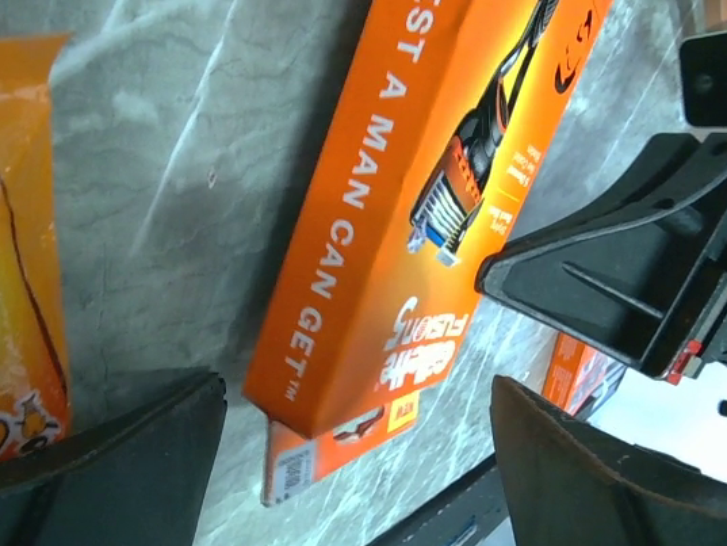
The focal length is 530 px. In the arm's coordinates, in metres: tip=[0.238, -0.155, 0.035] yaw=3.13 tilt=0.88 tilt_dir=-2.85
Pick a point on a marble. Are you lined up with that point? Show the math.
Marble: pixel (194, 99)
Spot straight below the gripper: (353, 386)
Gap right in the image ~ -0.015 m
Gap up in the image ~ 0.075 m
Image right, in the arm's axes = (cos(yaw), sin(yaw)) = (cos(3.13), sin(3.13)) = (-1.000, 0.012)
Image up, in the arm's axes = (-sin(yaw), cos(yaw)) = (-0.012, -1.000)
Move = gap right * image right + gap up * image up = -0.015 * (-1.000, 0.012) + 0.075 * (-0.012, -1.000) = (0.014, -0.075) m
Goal = tip + move = (0.238, -0.155) + (0.014, -0.075) = (0.252, -0.230) m
Distance to move = sqrt(0.014**2 + (-0.075)**2) = 0.076 m
Lined up (within 0.02 m)? 0.076 >= 0.02, so no
